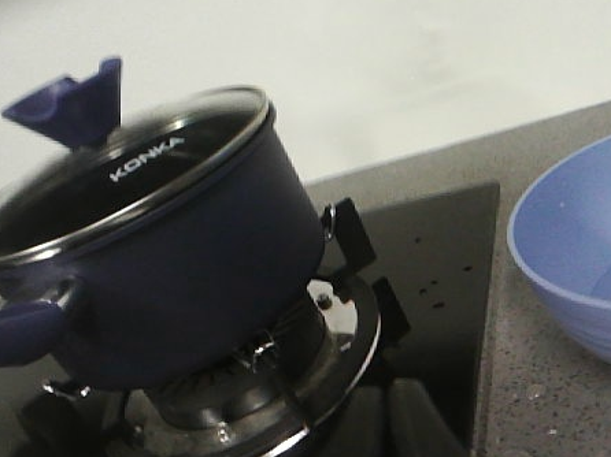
<question>Considering the pot at pixel column 163, row 238 and the burner, which is closer to the gripper's fingertip position? Format: JSON</question>
<answer>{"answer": "pot"}</answer>
<question>Based on the image, should the gripper go left or right to retreat from the blue knob? Format: JSON</question>
<answer>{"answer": "right"}</answer>
<question>Compared with the blue knob, is the burner down or up in the picture? Format: JSON</question>
<answer>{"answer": "down"}</answer>
